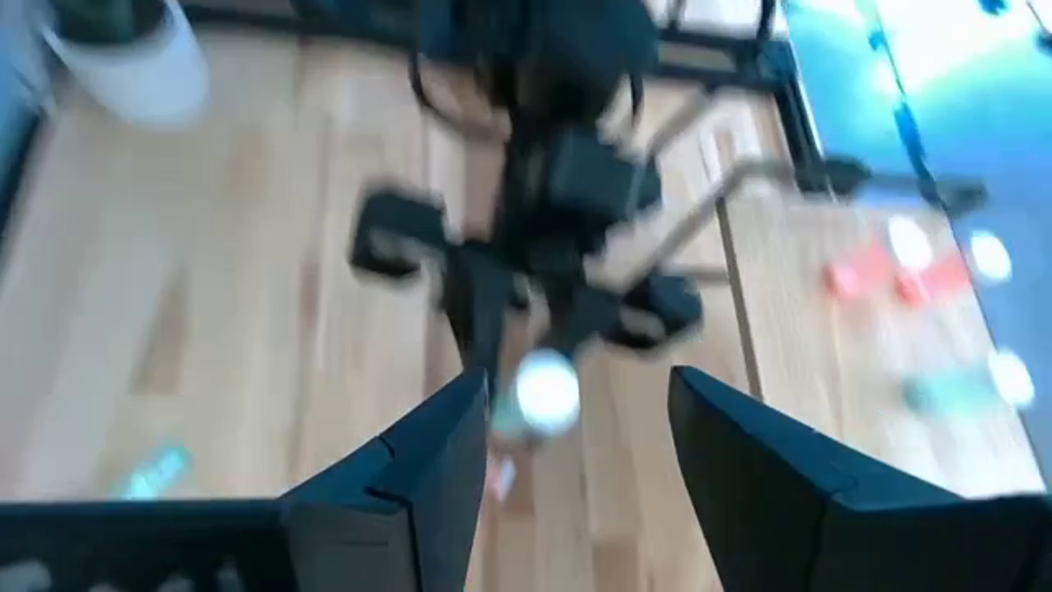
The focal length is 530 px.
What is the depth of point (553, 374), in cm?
20.4
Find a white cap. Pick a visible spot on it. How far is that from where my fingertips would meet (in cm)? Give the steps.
Where the fingertips would meet: at (588, 387), depth ≈ 10.9 cm
White cap: at (546, 377), depth ≈ 20.2 cm
Forward = object depth - fingertip depth = 20.2 - 10.9 = 9.3 cm
Right of the fingertips ≈ -0.7 cm
Down from the fingertips ≈ 1.2 cm
Straight-line distance = √(forward² + right² + down²) = √(9.3² + (-0.7)² + 1.2²) = 9.4 cm
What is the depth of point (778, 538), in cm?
6.8
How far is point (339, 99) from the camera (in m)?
0.509
